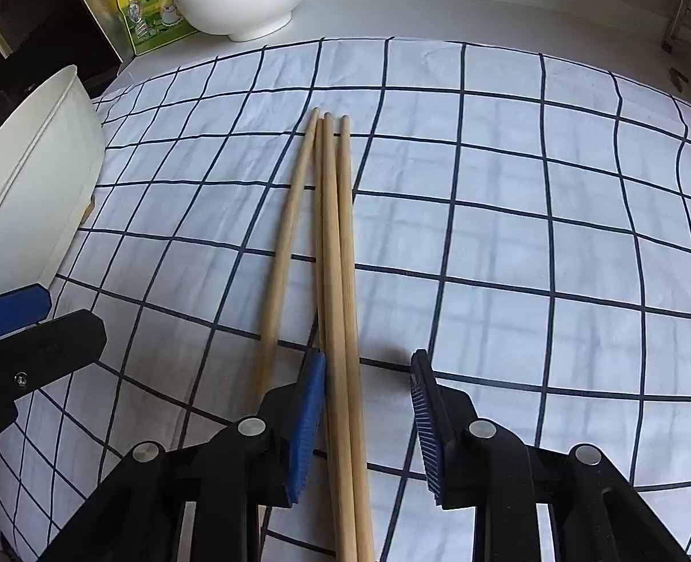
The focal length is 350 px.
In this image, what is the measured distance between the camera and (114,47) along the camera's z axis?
314mm

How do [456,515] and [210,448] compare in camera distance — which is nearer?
[210,448]

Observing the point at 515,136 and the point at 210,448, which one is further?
the point at 515,136

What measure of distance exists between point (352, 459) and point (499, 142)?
0.544 ft

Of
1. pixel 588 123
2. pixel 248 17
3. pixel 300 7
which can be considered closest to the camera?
pixel 588 123

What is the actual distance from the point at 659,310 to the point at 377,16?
31.8 centimetres

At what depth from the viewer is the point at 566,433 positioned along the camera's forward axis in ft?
0.341

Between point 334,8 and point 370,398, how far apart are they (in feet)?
1.166

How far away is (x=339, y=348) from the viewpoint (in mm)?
132

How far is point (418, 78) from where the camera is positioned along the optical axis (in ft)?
0.587

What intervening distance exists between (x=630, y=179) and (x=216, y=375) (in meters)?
0.231

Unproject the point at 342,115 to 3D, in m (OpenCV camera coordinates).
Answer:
(-0.003, -0.097, 0.190)

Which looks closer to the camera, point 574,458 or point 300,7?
point 574,458

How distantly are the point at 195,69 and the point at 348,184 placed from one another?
194 mm

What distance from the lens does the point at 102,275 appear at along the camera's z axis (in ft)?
0.590

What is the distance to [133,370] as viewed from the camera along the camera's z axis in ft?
0.486

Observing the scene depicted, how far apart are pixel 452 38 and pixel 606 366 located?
0.845 feet

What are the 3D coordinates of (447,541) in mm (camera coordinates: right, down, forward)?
(35, 94, 97)

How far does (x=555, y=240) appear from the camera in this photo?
0.445 ft

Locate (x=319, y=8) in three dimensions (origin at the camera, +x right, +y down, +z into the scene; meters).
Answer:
(-0.033, -0.284, 0.286)

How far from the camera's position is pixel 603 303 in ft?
0.391

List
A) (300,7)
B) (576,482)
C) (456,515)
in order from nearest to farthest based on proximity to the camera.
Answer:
(576,482), (456,515), (300,7)

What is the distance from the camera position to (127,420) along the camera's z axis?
0.138 meters
